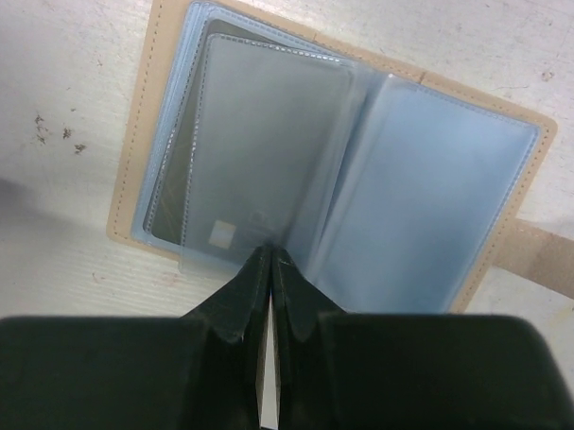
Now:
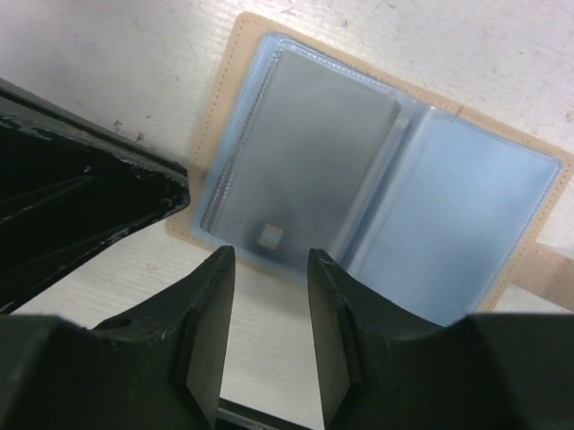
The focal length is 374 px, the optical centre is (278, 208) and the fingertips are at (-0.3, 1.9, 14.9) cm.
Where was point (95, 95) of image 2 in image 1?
[8, 89]
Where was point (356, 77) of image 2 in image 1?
[302, 47]
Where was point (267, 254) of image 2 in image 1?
[220, 254]
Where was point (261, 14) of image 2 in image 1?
out of view
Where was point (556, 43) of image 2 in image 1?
out of view
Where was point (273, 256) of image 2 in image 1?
[228, 255]
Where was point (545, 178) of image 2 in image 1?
[521, 147]
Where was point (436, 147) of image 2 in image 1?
[398, 121]
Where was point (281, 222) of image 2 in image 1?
[233, 218]
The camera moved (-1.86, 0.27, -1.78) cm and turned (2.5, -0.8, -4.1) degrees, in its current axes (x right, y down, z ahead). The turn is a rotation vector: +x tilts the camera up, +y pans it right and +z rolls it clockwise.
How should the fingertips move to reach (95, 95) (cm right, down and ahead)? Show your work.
Same point in image 1: (8, 89)
Lens distortion: small
Corrected for the turn = (8, 89) rotated by (-2.5, 0.8, 4.1) degrees = (28, 90)
Parallax in x = 28 − 95 = -67 px
Pixels from centre = 28 − 278 = -250 px
Depth = (focal length × move right − pixels from centre × move ahead) ÷ parallax = (374 × (-1.86) − (-250) × (-1.78)) ÷ (-67) = (-695.64 − 445) ÷ (-67) = -1140.64 ÷ (-67) = 17.0 cm
Right of the camera = (x − centre x) × depth ÷ focal length = (95 − 278) × 17.0 ÷ 374 = -8.3 cm
Down from the camera = (y − centre y) × depth ÷ focal length = (95 − 208) × 17.0 ÷ 374 = -5.1 cm
From the fingertips = (right, down, depth) − fingertips = (-8.3, -5.1, 17.0) − (-0.3, 1.9, 14.9) = (-8.0, -7.0, 2.1) cm
Would the fingertips close on that exact spot? no
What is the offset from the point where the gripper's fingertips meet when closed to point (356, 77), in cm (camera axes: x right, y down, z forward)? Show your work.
Same point in image 1: (302, 47)
Lens distortion: small
Corrected for the turn = (302, 47) rotated by (-2.5, 0.8, 4.1) degrees = (317, 68)
Parallax in x = 317 − 356 = -39 px
Pixels from centre = 317 − 278 = 39 px
Depth = (focal length × move right − pixels from centre × move ahead) ÷ parallax = (374 × (-1.86) − 39 × (-1.78)) ÷ (-39) = (-695.64 − (-69.42)) ÷ (-39) = -626.22 ÷ (-39) = 16.1 cm
Right of the camera = (x − centre x) × depth ÷ focal length = (356 − 278) × 16.1 ÷ 374 = 3.4 cm
Down from the camera = (y − centre y) × depth ÷ focal length = (77 − 208) × 16.1 ÷ 374 = -5.6 cm
From the fingertips = (right, down, depth) − fingertips = (3.4, -5.6, 16.1) − (-0.3, 1.9, 14.9) = (3.7, -7.5, 1.2) cm
Would the fingertips close on that exact spot? no
